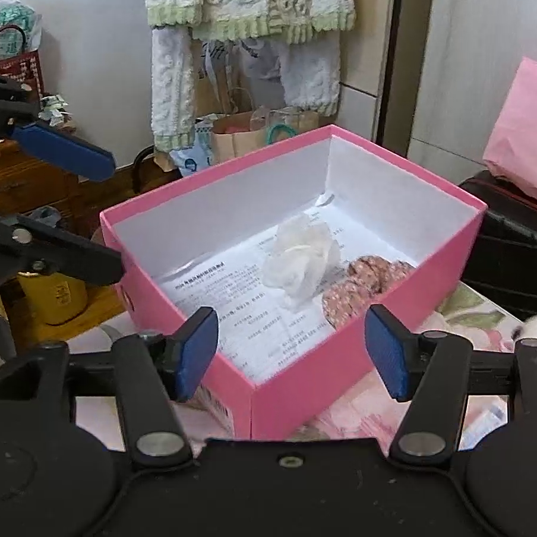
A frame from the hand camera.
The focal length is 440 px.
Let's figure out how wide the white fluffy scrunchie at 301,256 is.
Around 8.4 centimetres, I'd say.
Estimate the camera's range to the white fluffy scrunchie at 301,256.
Its depth is about 42.1 centimetres.
